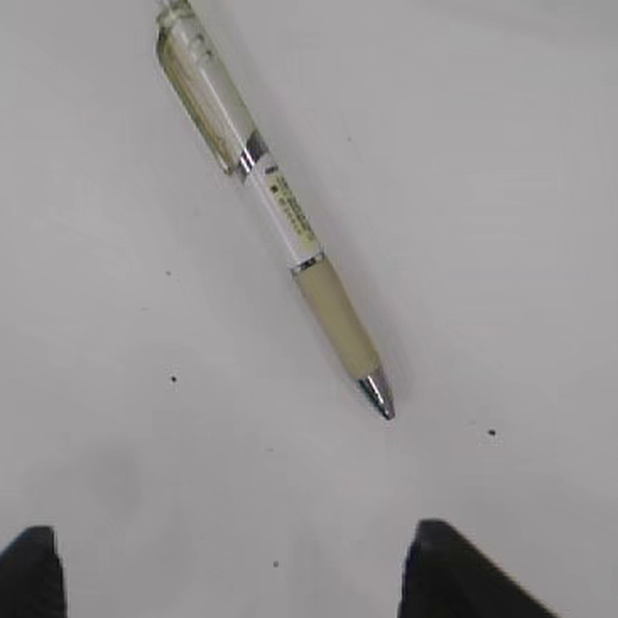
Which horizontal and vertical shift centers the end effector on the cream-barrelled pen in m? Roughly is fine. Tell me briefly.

I'd say 0.01 meters to the left and 0.06 meters up.

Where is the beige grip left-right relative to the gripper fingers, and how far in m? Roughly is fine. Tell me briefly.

0.03 meters to the right.

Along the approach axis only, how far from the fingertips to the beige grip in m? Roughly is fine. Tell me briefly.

0.13 meters more.

